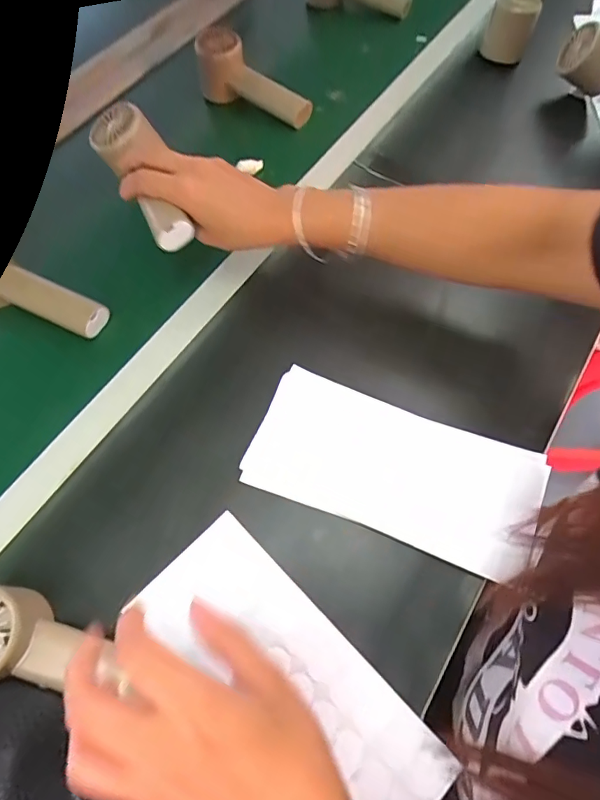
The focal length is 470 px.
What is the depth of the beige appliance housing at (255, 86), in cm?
56.3
